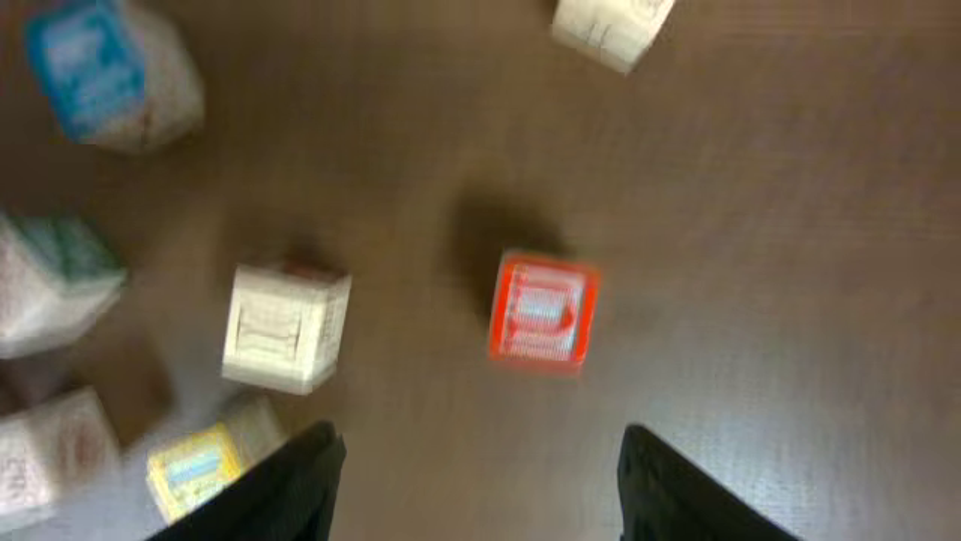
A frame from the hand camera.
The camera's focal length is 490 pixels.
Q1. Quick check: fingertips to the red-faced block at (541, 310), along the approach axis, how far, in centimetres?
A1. Approx. 6.1 cm.

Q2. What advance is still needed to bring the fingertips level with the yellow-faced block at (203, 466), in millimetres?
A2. Estimated 47 mm.

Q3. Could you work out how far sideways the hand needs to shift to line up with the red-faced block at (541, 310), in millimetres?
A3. Roughly 20 mm right for the red-faced block at (541, 310).

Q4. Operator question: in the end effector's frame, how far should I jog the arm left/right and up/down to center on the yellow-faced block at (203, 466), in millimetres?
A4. The in-plane displacement from the gripper axis to the yellow-faced block at (203, 466) amounts to 91 mm left and 56 mm down.

